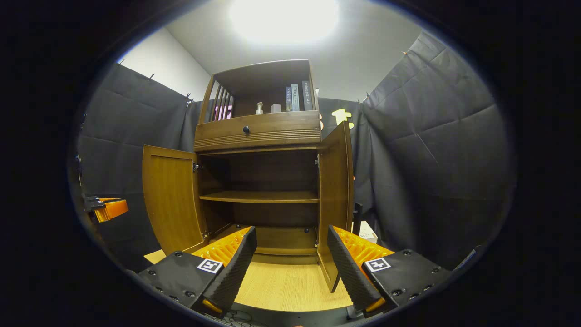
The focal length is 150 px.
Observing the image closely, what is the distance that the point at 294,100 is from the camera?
698 mm

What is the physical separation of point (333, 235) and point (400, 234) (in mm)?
1009

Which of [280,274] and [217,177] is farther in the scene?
[217,177]

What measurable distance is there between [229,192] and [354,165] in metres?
1.07

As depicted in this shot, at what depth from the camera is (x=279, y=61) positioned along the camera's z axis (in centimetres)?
59.9

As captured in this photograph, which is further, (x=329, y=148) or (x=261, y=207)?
(x=261, y=207)

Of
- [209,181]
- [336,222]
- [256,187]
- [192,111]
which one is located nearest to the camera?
[336,222]

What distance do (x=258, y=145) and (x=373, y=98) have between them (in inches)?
46.16

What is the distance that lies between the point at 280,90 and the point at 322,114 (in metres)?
0.58

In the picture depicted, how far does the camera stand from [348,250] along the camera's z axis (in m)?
0.09

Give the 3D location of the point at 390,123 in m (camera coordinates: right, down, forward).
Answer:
(0.712, -0.354, 0.840)

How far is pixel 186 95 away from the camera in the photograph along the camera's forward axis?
3.495 feet

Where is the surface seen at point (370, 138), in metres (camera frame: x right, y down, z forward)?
(0.728, -0.301, 1.195)

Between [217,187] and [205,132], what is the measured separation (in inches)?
13.65

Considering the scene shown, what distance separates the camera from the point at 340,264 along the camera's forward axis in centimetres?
8.9

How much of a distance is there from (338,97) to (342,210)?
5.146 feet

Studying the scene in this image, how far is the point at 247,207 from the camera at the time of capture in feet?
2.96

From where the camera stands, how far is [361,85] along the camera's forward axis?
140.9 cm

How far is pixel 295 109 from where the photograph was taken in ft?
2.26

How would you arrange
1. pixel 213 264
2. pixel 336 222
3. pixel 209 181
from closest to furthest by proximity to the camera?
pixel 213 264
pixel 336 222
pixel 209 181

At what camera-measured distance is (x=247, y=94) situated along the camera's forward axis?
91.8 centimetres

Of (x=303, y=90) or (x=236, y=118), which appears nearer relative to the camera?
(x=236, y=118)

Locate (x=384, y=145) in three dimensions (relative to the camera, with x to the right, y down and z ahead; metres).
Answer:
(0.723, -0.189, 0.968)
